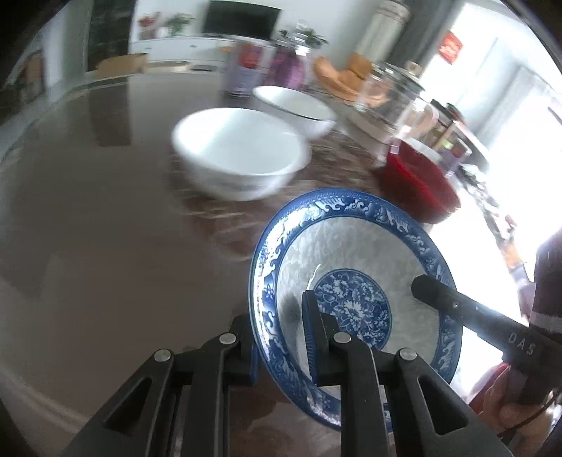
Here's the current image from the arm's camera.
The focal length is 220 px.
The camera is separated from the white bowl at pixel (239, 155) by 199 mm.
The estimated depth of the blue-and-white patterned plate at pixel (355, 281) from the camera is 144 mm.
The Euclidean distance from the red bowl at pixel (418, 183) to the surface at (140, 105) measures 447 mm.
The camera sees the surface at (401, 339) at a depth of 120 mm.
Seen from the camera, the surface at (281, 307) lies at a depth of 102 mm.
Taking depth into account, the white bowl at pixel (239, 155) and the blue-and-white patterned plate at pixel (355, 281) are 157 mm apart.
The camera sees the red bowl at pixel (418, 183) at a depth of 244 mm.
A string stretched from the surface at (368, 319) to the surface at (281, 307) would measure 69 mm.
